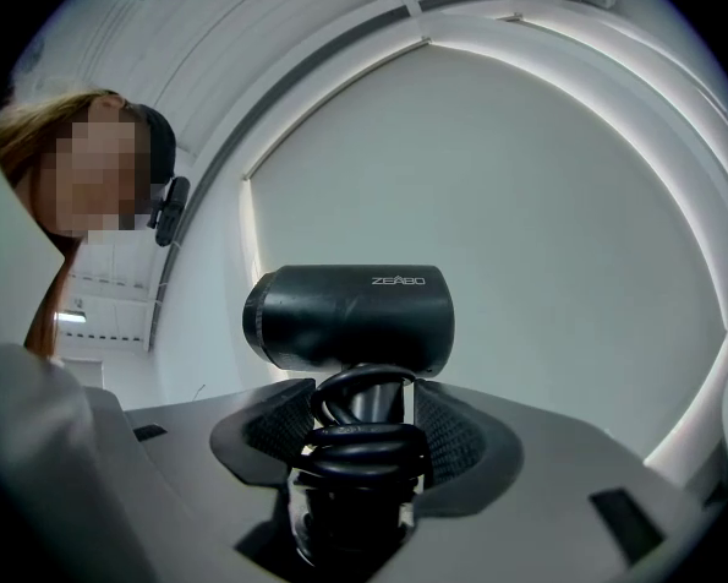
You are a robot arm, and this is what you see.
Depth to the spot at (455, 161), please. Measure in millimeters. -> Around 461 mm.
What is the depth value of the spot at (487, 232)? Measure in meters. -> Around 0.404 m.
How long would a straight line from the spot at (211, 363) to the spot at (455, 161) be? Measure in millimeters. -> Around 1349 mm.
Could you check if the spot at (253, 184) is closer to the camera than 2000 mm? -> Yes.
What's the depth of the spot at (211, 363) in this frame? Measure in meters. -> Around 0.758 m.
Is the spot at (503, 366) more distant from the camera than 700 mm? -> No.
